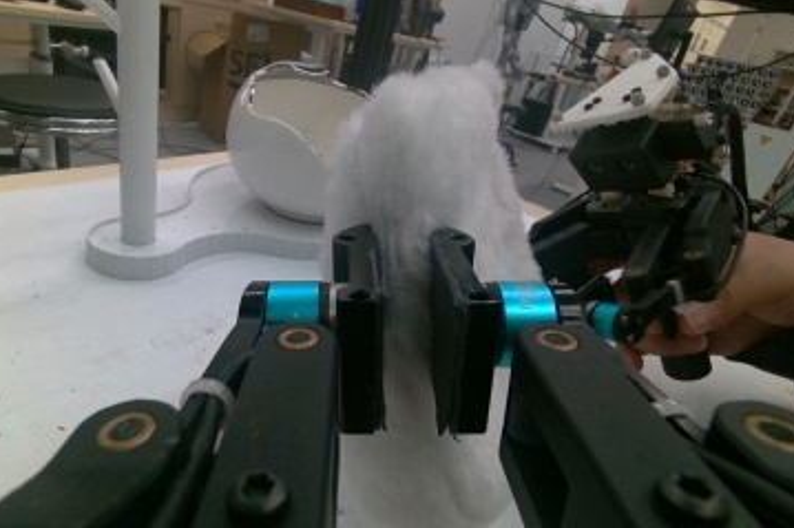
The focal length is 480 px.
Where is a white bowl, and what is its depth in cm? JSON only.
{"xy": [293, 104], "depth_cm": 36.1}
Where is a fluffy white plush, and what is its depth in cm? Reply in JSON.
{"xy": [416, 164], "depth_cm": 11.2}
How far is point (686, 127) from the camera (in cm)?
23.2
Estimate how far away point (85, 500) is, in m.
0.05
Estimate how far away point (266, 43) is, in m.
2.41
